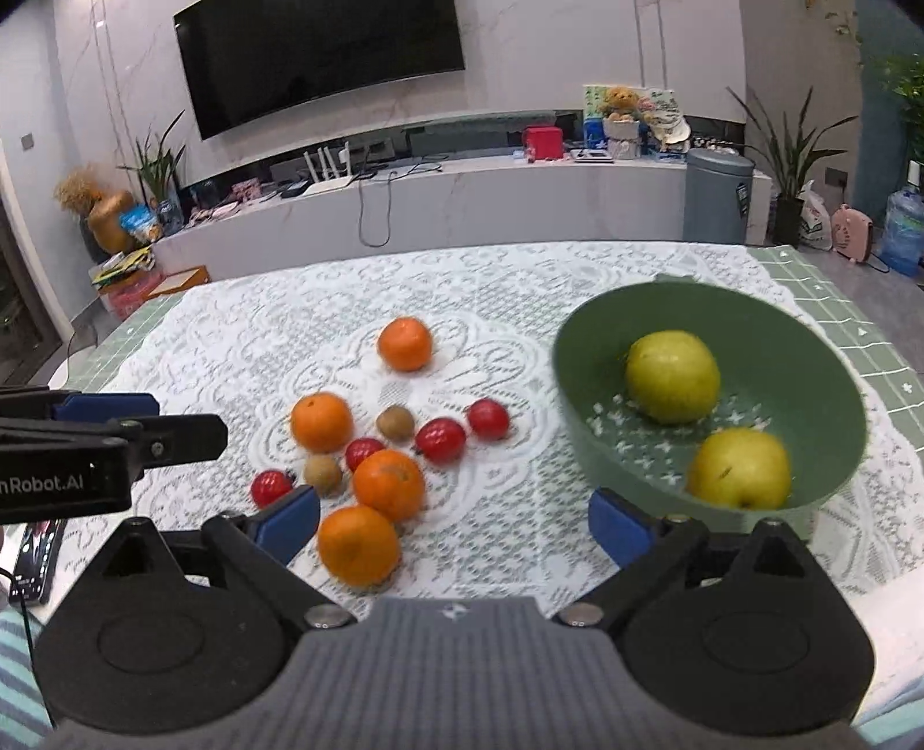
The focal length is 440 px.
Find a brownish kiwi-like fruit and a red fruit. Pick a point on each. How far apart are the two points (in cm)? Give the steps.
Brownish kiwi-like fruit: pixel (396, 423), depth: about 30.1 cm
Red fruit: pixel (440, 438), depth: about 28.0 cm
Offset across the image: about 3.3 cm
Depth offset = 30.1 - 28.0 = 2.1 cm
Total distance = sqrt(offset across the image^2 + depth offset^2) = sqrt(3.3^2 + 2.1^2) = 3.9 cm
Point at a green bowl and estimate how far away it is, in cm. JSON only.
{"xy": [787, 386], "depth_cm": 23.9}
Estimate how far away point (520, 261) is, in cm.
52.0
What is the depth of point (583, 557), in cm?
22.3
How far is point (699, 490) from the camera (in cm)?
20.0
